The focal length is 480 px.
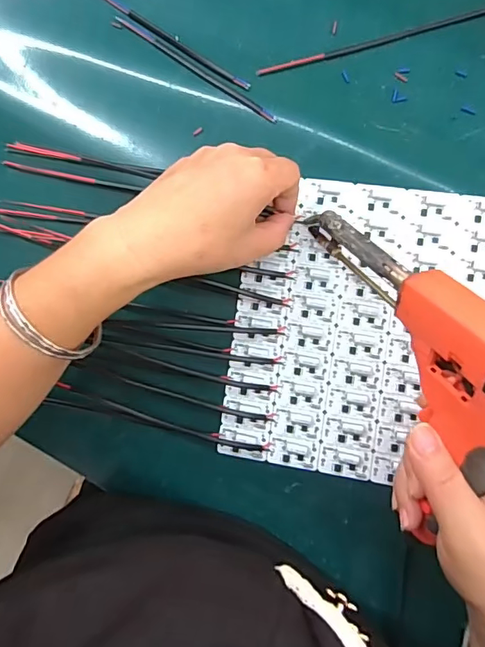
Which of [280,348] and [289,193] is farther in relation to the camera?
[280,348]

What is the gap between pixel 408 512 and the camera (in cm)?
28.2

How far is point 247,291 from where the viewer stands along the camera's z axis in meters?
0.342

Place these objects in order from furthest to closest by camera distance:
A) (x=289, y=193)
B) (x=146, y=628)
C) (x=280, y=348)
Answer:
1. (x=280, y=348)
2. (x=289, y=193)
3. (x=146, y=628)

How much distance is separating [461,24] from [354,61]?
7.6 cm

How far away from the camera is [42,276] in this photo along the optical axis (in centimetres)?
26.1

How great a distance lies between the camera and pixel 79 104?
0.336 meters

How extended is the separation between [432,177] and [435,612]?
291 millimetres

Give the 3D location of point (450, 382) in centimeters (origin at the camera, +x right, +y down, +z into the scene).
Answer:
(10.2, 2.7, 24.0)

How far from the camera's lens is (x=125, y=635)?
0.180 m

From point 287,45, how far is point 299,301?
18.5 centimetres

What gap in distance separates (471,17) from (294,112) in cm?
13.7

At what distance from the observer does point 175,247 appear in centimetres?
25.5

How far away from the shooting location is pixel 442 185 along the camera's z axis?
31.6 cm

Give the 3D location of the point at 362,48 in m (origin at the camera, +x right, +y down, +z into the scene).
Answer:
(0.085, -0.195, 0.317)

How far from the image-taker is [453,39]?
1.007 ft

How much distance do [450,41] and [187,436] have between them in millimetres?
332

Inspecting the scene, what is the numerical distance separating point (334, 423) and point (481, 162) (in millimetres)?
203

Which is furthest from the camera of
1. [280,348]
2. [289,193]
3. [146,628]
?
[280,348]

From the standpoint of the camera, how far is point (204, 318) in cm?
34.9

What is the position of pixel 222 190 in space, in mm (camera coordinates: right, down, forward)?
(-10, -73, 256)

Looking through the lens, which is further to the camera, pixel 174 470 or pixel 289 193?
pixel 174 470

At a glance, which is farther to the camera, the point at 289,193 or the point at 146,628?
the point at 289,193
